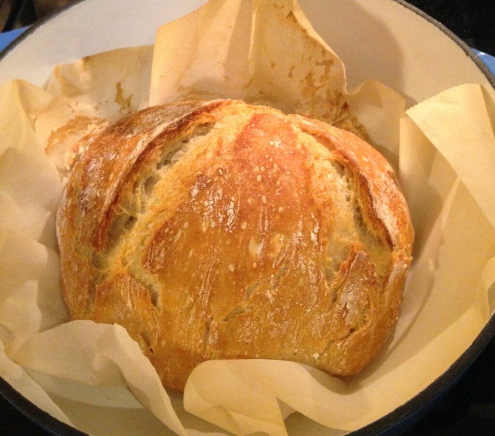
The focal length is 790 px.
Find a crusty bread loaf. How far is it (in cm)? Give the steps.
Pixel: (235, 239)
Endpoints: (59, 211), (408, 263)
Apparent size = √((408 - 59)² + (263 - 211)²) = 353 px
True size ≈ 19.5 cm
Distance = focal length × true size / apparent size = 790 × 19.5 / 353 = 43.6 cm
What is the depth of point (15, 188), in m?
0.478
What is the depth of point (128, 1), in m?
0.515
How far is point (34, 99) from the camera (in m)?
0.489
